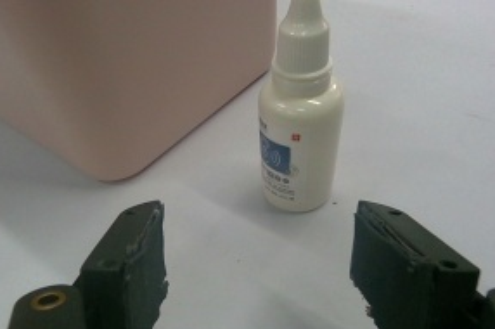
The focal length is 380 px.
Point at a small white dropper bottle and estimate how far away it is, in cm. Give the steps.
Location: (300, 130)
Endpoints: (258, 106), (343, 106)
Size in pixels = 343 − 258 = 85 px
Physical size ≈ 2.9 cm
Depth = focal length × physical size / size in pixels = 380 × 2.9 / 85 = 13.0 cm
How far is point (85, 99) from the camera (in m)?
0.148
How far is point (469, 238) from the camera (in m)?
0.147
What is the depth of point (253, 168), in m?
0.186
